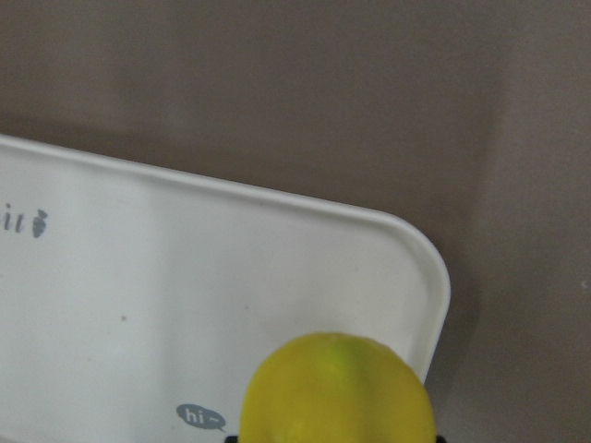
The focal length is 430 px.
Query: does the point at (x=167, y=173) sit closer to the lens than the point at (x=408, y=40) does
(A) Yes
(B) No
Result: (B)
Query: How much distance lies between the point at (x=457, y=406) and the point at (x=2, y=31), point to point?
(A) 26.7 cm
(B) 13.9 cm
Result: (A)
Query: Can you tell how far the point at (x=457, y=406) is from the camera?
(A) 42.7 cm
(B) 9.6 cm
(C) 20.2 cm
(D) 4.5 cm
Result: (C)
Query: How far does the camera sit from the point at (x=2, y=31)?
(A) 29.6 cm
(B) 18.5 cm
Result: (B)
